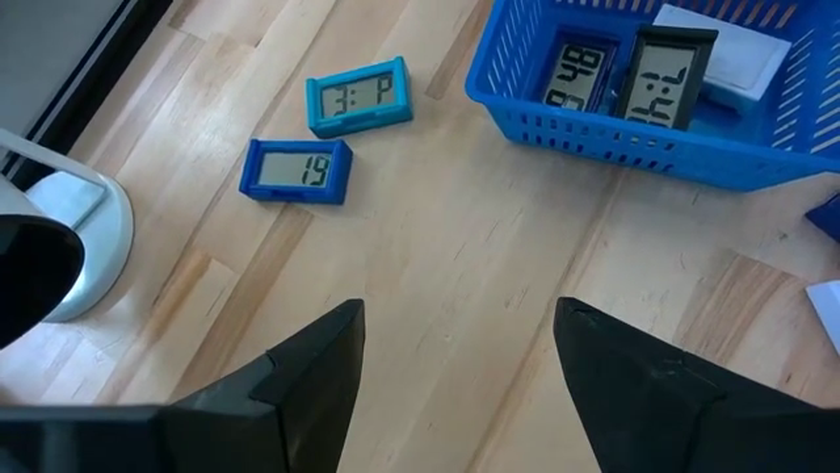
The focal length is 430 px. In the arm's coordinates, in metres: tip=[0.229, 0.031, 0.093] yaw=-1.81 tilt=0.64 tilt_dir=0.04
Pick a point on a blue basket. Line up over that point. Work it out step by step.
Blue basket: at (748, 153)
Going straight down, the gripper lands at: (490, 334)
Gap right in the picture ≈ 0.104 m
Gap up in the picture ≈ 0.062 m
Picture right, in the arm's axes = (cos(yaw), sin(yaw)) = (cos(-1.81), sin(-1.81)) = (-0.237, -0.972)
Picture up, in the arm's axes = (-sin(yaw), cos(yaw)) = (0.972, -0.237)
Move = gap right × picture right + gap up × picture up = 0.104 × (-0.237, -0.972) + 0.062 × (0.972, -0.237) = (0.036, -0.116) m
New position = tip + move = (0.229, 0.031) + (0.036, -0.116) = (0.265, -0.085) m
Length of the move = √(0.036² + (-0.116)²) = 0.121 m
Lined up already (within 0.02 m)? 0.121 ≥ 0.02, so no
